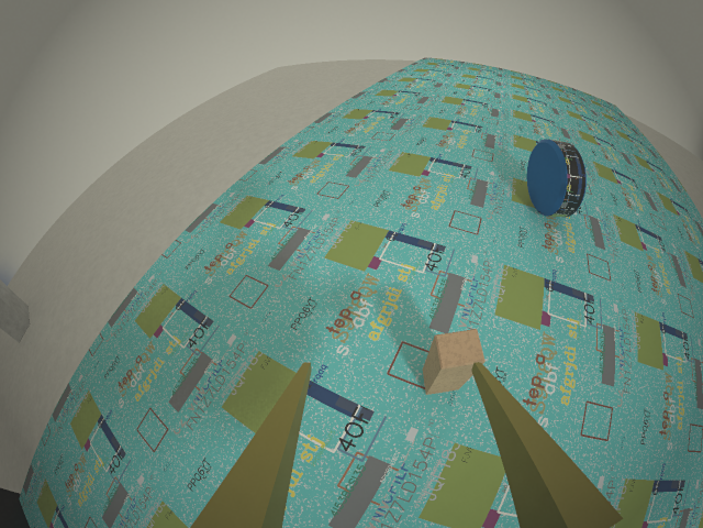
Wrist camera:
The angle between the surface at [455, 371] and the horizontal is 89 degrees.
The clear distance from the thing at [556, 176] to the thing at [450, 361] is 0.186 meters.
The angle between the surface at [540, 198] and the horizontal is 90 degrees.
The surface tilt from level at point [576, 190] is 72 degrees.
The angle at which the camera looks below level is 50 degrees.
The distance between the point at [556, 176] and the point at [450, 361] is 0.222 meters.
